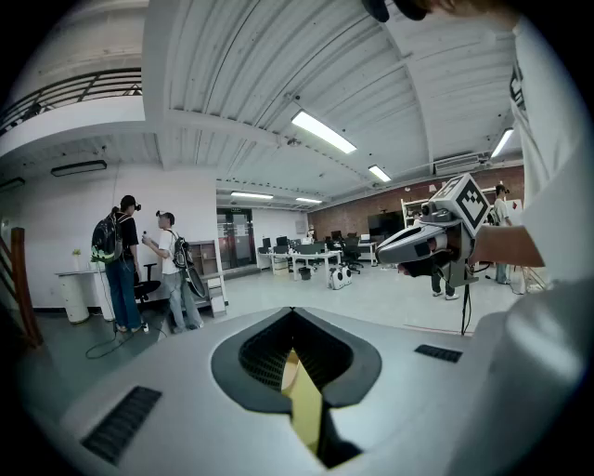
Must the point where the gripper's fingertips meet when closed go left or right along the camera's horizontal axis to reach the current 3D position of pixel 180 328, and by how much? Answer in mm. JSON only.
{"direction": "left", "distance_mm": 1555}

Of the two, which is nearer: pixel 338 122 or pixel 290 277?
pixel 338 122

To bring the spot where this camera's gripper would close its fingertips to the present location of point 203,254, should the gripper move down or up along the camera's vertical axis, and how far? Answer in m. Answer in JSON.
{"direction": "down", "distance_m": 0.217}

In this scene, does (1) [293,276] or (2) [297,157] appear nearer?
(2) [297,157]

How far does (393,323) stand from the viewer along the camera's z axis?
4.510ft

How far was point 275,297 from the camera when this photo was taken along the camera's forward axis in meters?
2.766

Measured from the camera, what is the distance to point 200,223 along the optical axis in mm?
2285

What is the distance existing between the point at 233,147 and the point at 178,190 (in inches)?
49.81

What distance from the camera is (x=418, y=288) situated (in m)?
2.063

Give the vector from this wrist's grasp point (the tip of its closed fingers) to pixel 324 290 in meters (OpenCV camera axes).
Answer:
(0.660, 1.060, 2.775)

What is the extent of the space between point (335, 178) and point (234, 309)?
14.009 ft

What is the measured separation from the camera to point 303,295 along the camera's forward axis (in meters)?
2.761

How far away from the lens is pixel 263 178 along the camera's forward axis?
3.539m

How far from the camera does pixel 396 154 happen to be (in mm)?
2566

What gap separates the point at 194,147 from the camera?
5.998ft

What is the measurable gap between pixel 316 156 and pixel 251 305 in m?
3.173

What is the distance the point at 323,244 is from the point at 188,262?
2.565 meters

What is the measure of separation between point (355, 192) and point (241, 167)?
420.4 cm

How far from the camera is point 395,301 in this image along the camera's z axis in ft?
6.102

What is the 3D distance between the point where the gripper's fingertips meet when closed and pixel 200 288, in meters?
2.103

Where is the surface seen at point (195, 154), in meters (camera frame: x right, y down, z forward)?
(-1.787, -1.539, 2.016)

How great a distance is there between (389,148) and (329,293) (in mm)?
3366

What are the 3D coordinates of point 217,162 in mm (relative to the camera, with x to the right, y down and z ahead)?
(-1543, -1567, 2441)

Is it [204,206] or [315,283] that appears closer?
[204,206]

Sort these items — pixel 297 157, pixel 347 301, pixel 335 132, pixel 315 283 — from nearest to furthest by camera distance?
pixel 335 132 < pixel 347 301 < pixel 297 157 < pixel 315 283

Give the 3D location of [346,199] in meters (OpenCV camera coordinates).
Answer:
(2.107, -1.573, 5.235)

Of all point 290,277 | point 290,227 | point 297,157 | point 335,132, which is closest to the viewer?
point 335,132
